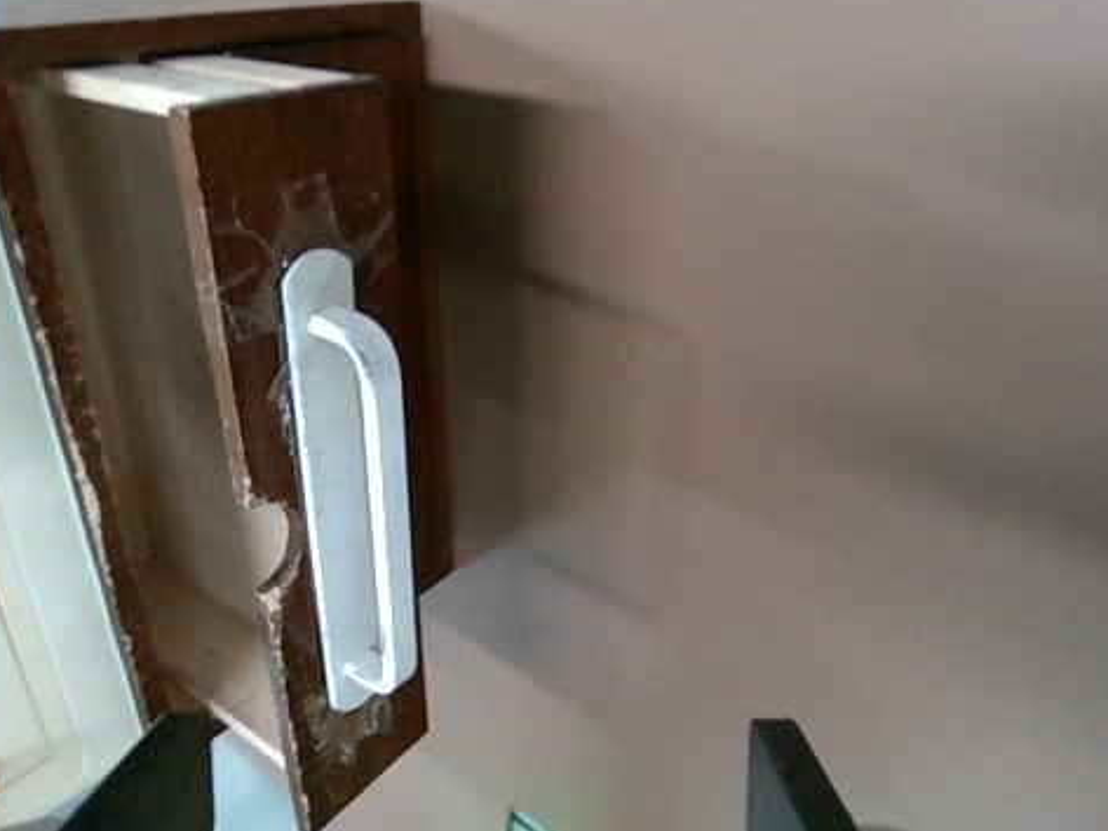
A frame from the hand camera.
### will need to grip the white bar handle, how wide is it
0.040 meters

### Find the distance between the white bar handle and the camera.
0.356 meters

